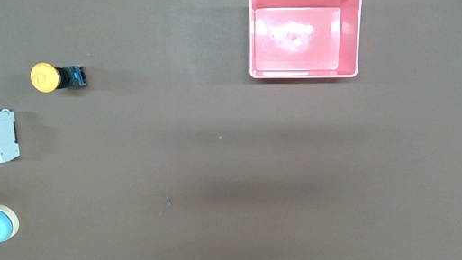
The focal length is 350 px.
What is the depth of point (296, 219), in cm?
59.2
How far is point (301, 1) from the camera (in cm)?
48.3
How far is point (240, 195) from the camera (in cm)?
58.3
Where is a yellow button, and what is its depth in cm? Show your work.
Pixel: (44, 76)
Opposite edges: (35, 87), (54, 68)
Size in the image = sqrt((54 - 35)**2 + (87 - 68)**2) = 27 px
True size ~ 3.7 cm
Depth = focal length * true size / size in the image = 350 * 3.7 / 27 = 48.0 cm
